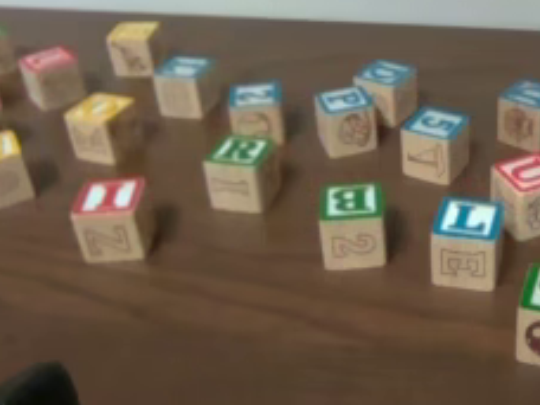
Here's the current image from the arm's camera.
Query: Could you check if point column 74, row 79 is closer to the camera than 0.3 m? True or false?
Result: false
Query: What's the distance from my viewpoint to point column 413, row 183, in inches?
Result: 16.9 in
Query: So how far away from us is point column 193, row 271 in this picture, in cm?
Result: 39.6 cm
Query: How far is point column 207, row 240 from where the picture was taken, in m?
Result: 0.414 m
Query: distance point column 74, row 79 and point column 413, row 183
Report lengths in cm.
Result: 25.5 cm
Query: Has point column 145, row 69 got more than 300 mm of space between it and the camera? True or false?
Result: true
